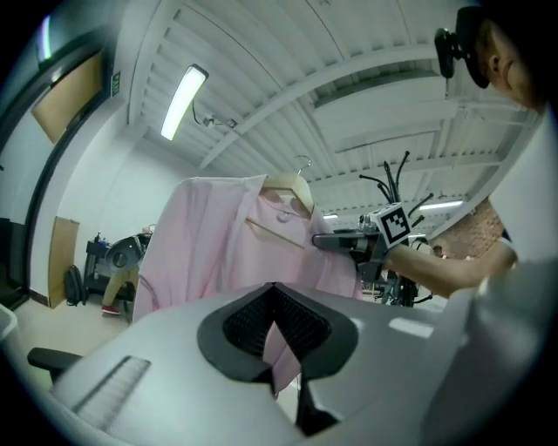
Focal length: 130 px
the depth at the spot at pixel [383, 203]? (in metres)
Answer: 2.998 m
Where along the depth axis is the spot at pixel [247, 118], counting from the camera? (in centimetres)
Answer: 141.4 cm
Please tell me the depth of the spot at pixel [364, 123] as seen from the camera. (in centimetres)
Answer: 103.7 cm
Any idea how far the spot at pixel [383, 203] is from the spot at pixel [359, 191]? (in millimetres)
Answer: 1014 mm
